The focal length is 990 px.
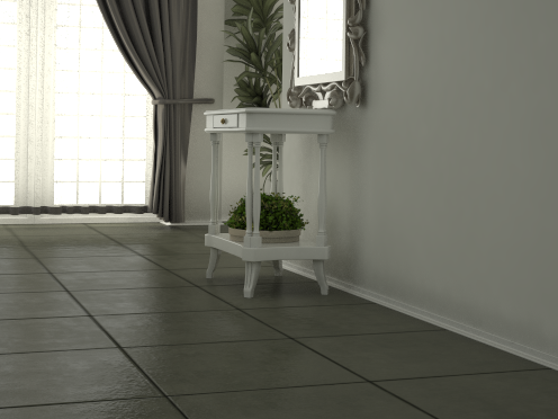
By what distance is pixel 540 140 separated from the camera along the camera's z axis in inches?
123

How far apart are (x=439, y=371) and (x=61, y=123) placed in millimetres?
4769

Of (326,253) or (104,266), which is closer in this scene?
(326,253)

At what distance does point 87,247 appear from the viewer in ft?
19.8

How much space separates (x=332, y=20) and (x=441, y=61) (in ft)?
3.03

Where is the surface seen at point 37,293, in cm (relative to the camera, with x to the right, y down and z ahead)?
(-103, 36, 426)

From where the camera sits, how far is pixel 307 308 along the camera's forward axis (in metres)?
4.02

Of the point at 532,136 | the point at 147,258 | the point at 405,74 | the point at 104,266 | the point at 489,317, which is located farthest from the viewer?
the point at 147,258

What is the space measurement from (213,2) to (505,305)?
4.83 m

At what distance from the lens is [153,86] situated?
23.5ft

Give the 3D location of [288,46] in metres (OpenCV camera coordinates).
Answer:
(0.05, -0.82, 4.95)

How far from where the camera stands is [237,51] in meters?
7.28

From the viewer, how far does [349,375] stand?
2902 millimetres

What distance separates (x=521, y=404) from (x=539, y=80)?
1.04 metres

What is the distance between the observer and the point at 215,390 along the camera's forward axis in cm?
271

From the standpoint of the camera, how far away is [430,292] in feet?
12.5

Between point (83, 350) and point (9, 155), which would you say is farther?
point (9, 155)

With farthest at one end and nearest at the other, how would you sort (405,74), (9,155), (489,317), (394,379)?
(9,155) > (405,74) > (489,317) > (394,379)

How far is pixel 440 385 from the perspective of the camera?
2.81m

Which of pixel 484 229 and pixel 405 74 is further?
pixel 405 74

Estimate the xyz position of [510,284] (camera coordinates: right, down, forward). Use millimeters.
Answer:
(756, 242, 3295)

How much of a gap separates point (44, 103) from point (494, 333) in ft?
15.3

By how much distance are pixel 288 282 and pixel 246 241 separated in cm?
55
